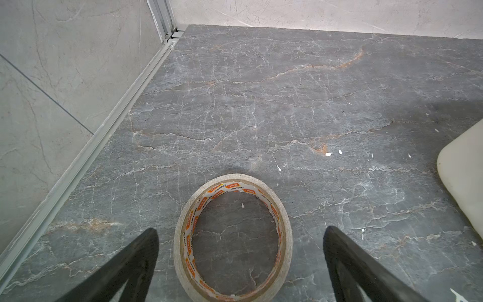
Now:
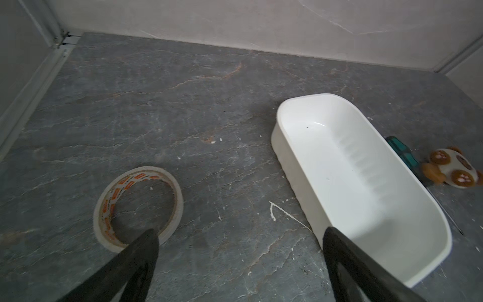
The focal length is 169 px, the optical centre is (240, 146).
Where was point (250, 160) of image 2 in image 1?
[396, 195]
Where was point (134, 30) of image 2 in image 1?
[233, 20]
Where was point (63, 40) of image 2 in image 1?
[172, 34]
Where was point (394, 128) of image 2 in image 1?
out of view
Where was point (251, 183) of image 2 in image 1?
[404, 237]
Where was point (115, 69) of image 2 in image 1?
[213, 58]
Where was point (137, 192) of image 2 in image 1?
[225, 206]
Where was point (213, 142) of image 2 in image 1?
[328, 154]
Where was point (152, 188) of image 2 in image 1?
[243, 205]
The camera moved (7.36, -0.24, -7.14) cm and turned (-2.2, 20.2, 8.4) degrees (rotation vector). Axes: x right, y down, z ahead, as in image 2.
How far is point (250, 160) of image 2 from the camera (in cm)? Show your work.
Same point in image 1: (396, 195)
Lens distortion: small
Corrected for the turn = (396, 195) rotated by (2.2, -20.2, -8.4) degrees = (313, 164)
Disparity in x = 313 - 250 = 63 px
Pixels from centre = 313 - 240 = 73 px
Depth = (focal length * move right - pixels from centre * move ahead) / disparity = (169 * 7.36 - 73 * (-7.14)) / 63 = (1243.84 - (-521.22)) / 63 = 1765.06 / 63 = 28.0 cm
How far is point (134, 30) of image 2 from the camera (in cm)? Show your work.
Same point in image 1: (233, 20)
Lens distortion: small, but non-square pixels can throw off triangulation
Estimated depth ≈ 39.8 cm
